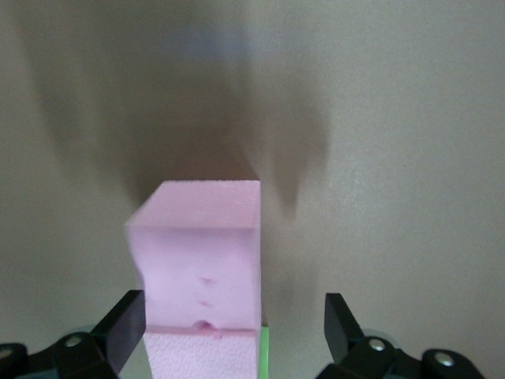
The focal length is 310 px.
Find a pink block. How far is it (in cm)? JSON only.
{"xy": [193, 234], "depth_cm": 13.1}
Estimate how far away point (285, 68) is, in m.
0.157
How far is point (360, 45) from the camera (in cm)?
15.1
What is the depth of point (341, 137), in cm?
17.0
